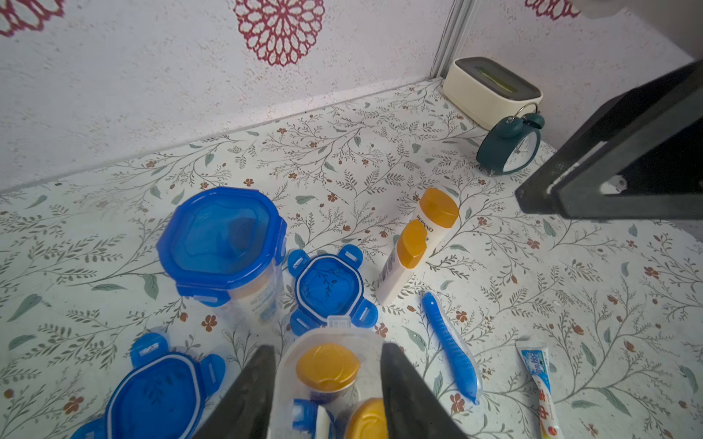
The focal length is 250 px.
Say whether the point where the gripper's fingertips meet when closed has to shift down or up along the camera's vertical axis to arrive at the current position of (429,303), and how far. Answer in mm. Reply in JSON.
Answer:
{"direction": "down", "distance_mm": 45}

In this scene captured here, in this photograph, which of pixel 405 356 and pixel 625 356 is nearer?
pixel 405 356

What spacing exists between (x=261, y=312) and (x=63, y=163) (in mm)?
434

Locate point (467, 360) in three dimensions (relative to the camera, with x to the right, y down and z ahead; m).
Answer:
(0.140, 0.142, 0.259)

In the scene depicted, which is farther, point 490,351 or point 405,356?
point 490,351

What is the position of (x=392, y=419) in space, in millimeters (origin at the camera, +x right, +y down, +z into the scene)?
(19, 63, 82)

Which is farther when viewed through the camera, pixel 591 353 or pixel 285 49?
pixel 285 49

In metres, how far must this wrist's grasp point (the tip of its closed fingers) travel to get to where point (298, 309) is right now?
0.208

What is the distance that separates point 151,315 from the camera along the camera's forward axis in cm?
28.1

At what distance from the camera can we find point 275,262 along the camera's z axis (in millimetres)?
187

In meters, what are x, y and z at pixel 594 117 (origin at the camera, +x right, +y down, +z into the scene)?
(0.158, -0.056, 0.149)

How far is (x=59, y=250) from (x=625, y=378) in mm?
694

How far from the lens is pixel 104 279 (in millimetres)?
302

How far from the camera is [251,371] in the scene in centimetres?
7.7

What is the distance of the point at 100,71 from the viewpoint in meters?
0.353

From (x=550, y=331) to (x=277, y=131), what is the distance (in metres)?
0.513

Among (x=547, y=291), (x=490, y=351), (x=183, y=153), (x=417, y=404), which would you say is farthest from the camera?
(x=183, y=153)

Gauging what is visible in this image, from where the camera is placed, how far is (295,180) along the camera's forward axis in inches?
16.43

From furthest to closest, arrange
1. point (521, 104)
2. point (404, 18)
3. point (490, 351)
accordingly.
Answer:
1. point (404, 18)
2. point (521, 104)
3. point (490, 351)

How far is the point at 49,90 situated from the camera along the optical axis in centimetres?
33.6

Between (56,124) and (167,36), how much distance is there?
205 mm

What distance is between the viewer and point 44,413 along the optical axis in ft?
0.743

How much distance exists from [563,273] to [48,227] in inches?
28.29

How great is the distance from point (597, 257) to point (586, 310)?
0.335ft

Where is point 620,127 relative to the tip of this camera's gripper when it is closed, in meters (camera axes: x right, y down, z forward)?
(0.163, -0.098, 0.045)

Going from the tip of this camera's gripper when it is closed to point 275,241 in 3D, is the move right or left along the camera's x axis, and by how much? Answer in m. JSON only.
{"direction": "left", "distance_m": 0.045}

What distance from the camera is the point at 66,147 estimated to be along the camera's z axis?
15.15 inches
